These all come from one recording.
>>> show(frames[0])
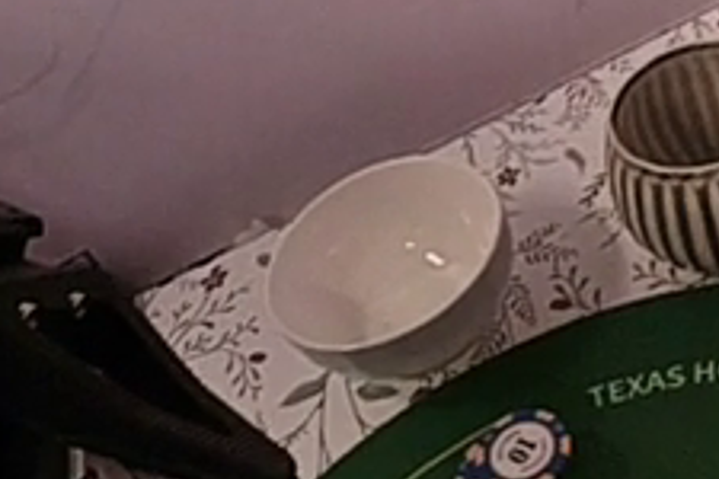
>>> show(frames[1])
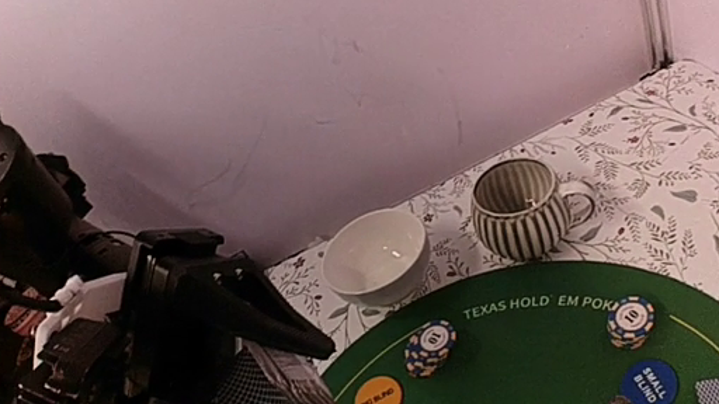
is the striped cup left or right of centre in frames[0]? right
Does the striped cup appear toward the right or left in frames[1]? right
